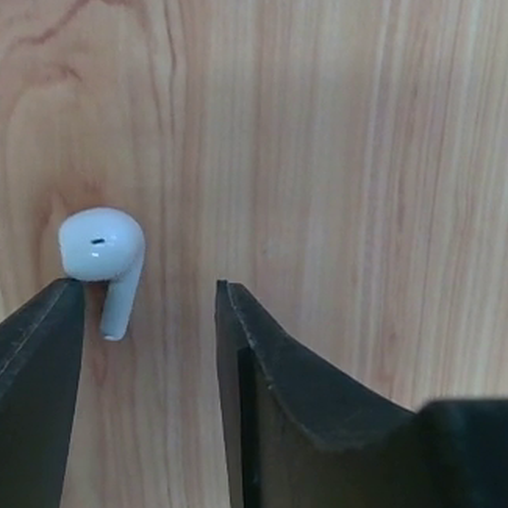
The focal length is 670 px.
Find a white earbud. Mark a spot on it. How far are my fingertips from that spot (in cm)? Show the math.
Where the fingertips would meet: at (146, 299), depth ~ 14.9 cm
White earbud: at (99, 233), depth ~ 14.5 cm
Ahead = object depth - fingertip depth = 14.5 - 14.9 = -0.4 cm
Right of the fingertips ~ -1.0 cm
Down from the fingertips ~ -1.5 cm
Total distance = sqrt(ahead**2 + right**2 + down**2) = sqrt((-0.4)**2 + (-1.0)**2 + (-1.5)**2) = 1.8 cm
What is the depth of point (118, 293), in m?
0.152
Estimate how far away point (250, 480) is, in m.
0.087
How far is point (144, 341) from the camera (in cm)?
16.0
